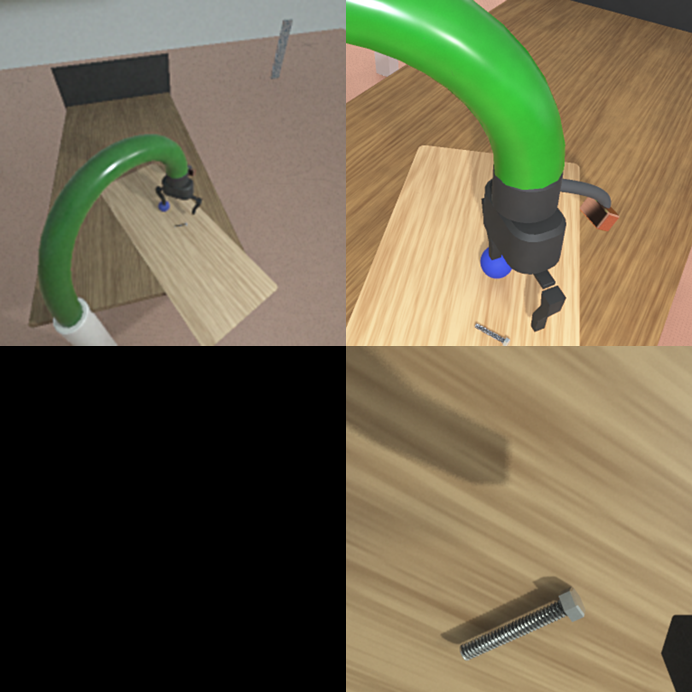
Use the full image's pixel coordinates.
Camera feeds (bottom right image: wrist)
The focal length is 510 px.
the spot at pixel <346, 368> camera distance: 12.4 cm
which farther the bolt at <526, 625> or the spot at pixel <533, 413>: the bolt at <526, 625>
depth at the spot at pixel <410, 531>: 15.2 cm
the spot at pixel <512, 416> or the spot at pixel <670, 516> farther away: the spot at pixel <670, 516>
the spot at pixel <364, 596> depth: 16.5 cm
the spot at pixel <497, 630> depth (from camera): 17.2 cm
